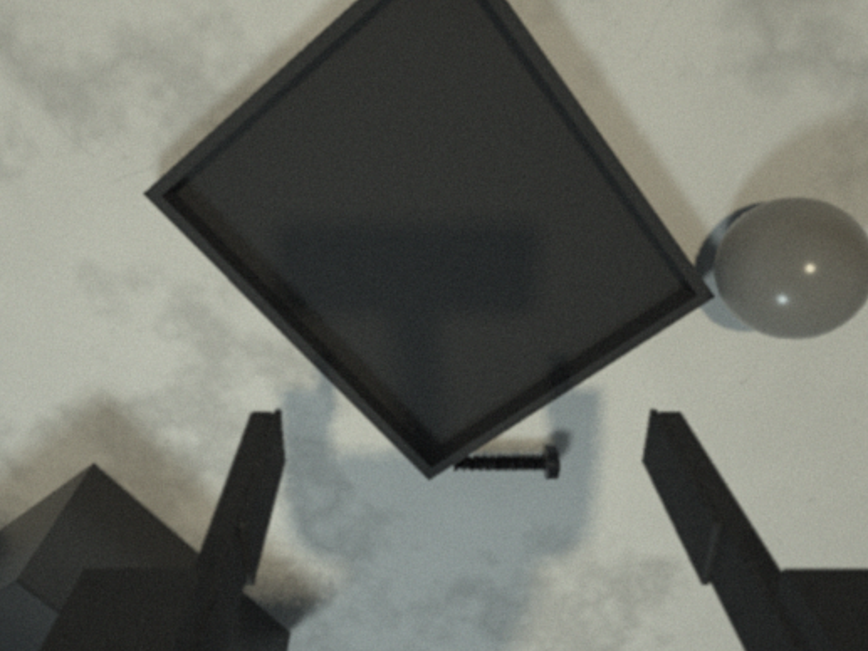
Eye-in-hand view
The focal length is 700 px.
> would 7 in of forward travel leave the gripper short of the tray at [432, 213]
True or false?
false
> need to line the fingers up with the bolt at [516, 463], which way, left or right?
right
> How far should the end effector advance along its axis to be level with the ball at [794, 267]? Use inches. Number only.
2.3
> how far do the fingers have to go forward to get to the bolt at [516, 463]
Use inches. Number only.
3.5
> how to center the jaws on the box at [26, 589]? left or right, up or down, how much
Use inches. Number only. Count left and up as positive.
(4.7, -3.3)
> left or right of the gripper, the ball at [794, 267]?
right
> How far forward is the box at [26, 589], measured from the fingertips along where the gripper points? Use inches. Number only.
1.7
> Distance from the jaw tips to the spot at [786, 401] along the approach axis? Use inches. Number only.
3.8
